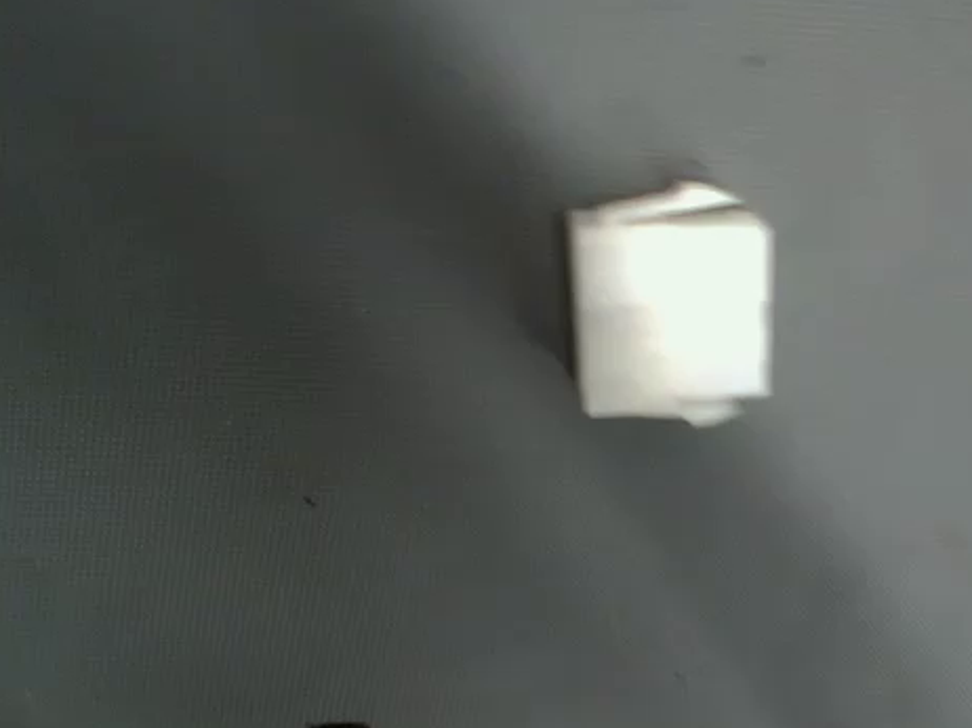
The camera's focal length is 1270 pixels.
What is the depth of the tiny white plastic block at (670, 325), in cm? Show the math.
Actual span ≈ 2.9 cm
Edge pixels: (670, 190), (670, 415)
Apparent span = 415 - 190 = 225 px
Distance from the camera = focal length × actual span / apparent span = 1270 × 2.9 / 225 = 16.4 cm
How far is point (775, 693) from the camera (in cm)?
19.7
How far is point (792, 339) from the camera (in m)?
0.18
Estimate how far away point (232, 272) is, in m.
0.17
